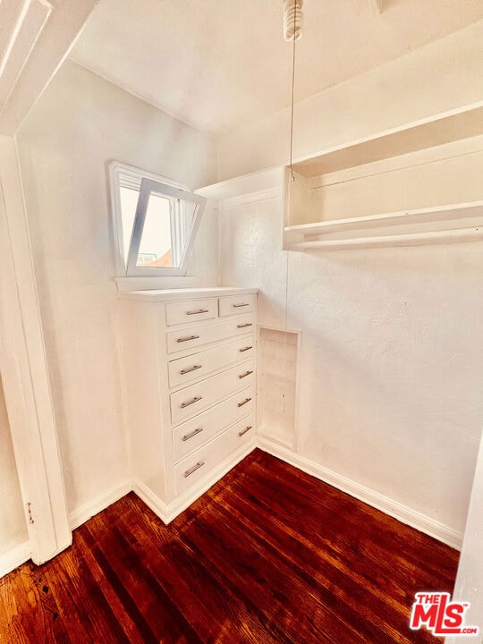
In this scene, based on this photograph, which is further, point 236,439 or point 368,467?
point 236,439

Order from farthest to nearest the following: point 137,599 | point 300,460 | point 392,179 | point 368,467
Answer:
point 300,460 > point 368,467 > point 392,179 > point 137,599

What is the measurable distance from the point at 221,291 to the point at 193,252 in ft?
1.86

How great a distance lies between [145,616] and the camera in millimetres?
1128

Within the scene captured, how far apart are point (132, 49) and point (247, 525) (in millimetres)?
2691

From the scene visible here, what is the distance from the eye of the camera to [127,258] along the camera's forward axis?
5.36 ft

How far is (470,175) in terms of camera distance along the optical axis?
1.24 metres

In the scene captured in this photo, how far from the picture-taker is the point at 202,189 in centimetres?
186

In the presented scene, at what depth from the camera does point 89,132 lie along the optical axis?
1455 millimetres

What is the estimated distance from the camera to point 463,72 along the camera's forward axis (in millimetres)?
1227

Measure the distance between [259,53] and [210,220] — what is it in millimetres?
1061

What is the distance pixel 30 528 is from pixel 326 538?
1.59m

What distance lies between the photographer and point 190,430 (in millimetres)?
1657

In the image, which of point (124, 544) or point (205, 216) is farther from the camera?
point (205, 216)

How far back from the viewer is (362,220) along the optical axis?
4.36 ft

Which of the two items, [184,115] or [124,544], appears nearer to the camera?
[124,544]

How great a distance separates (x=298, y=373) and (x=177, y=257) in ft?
4.23

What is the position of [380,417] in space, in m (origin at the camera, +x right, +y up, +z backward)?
(0.87, -0.60, -1.62)

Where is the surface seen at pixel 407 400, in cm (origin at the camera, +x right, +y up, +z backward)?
(97, -46, -151)

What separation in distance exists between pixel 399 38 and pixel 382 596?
8.77 feet

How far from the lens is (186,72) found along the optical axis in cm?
146

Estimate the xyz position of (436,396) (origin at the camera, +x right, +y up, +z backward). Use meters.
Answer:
(1.08, -0.41, -1.42)

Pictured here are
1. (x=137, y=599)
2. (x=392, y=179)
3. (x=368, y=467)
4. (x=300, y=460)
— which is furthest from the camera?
(x=300, y=460)
